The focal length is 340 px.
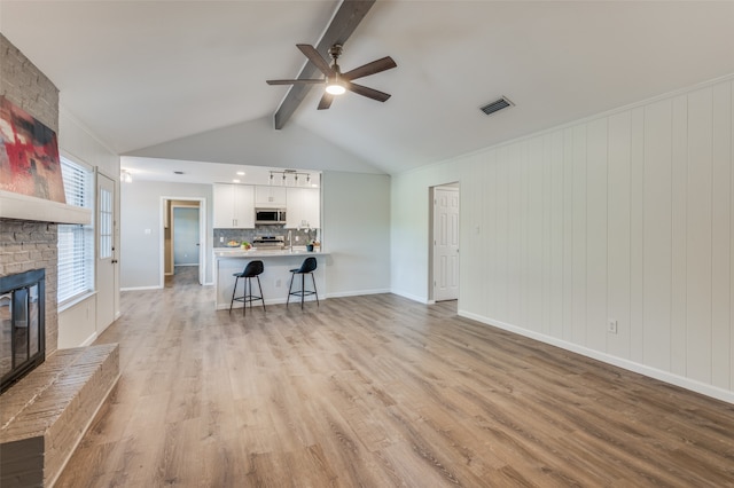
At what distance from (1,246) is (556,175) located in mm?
4826

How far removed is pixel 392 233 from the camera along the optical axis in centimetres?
713

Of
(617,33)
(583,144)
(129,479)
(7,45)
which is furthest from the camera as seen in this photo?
(583,144)

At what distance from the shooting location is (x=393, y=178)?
23.4ft

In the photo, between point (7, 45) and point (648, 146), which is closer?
point (7, 45)

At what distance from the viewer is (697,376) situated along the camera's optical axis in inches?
110

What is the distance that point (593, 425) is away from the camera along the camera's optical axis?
7.55 feet

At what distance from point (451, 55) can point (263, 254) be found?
4.25 meters

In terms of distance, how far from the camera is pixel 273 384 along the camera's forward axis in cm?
293

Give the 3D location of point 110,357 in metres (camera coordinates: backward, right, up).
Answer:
(-2.69, -2.03, -0.91)

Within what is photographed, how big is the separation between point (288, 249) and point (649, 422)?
7.23m

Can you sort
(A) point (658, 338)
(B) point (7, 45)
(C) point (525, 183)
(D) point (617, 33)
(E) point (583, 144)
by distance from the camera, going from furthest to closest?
(C) point (525, 183) > (E) point (583, 144) > (A) point (658, 338) > (D) point (617, 33) > (B) point (7, 45)

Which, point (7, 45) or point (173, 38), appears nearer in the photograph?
point (7, 45)

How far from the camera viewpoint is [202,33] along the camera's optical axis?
8.65 ft

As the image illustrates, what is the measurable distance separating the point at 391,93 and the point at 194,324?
4.13 metres

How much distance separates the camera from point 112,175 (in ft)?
15.9

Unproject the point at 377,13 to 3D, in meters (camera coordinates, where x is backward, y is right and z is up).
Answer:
(-2.97, 0.10, 2.02)

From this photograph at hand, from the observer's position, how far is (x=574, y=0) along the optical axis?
2.40m

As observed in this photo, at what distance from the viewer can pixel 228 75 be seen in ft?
11.7

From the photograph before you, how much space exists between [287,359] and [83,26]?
3.06m

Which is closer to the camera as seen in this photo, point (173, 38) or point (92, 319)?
point (173, 38)

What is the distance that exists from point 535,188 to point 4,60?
4788 mm

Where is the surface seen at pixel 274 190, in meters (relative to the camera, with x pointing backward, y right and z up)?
(-8.20, -2.23, 1.29)
